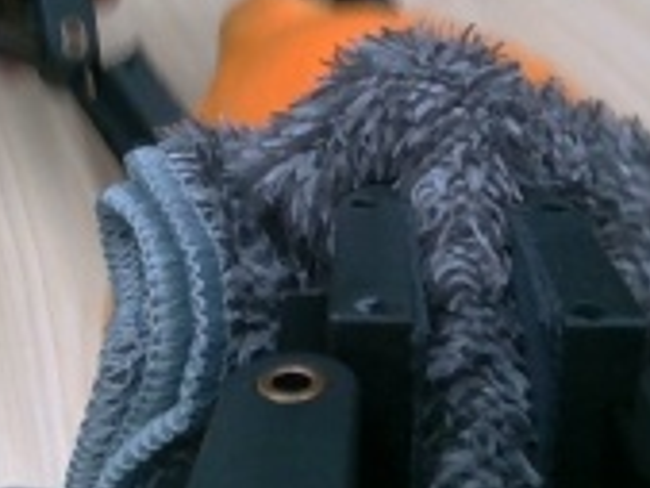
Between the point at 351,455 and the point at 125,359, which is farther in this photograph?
the point at 125,359

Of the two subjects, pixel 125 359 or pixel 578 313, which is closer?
pixel 578 313

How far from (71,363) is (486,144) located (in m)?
0.165

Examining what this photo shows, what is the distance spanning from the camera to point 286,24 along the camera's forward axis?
0.614ft

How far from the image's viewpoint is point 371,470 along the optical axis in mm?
77

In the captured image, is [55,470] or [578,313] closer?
[578,313]

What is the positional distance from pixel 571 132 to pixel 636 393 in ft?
0.179

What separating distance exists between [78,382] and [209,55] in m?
0.157

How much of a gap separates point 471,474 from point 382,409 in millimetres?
12

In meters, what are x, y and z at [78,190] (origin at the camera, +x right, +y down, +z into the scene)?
(-0.083, -0.019, 0.289)

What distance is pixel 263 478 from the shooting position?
0.200 feet

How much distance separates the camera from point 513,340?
0.088 meters

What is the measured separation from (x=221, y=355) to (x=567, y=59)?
0.275m

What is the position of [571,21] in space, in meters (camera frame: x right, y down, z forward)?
(0.107, -0.097, 0.353)

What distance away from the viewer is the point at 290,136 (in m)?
0.116

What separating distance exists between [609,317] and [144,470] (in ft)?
0.169

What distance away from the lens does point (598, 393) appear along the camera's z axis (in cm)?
7.4

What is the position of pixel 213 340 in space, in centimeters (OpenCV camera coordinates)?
(-1.2, 1.1, 9.6)

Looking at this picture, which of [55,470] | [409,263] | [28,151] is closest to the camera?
[409,263]

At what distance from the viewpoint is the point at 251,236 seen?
10.6 centimetres

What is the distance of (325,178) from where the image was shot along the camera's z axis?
0.364 feet

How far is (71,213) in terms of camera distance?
0.922ft

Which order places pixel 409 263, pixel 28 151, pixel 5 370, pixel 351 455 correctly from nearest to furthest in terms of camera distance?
1. pixel 351 455
2. pixel 409 263
3. pixel 5 370
4. pixel 28 151
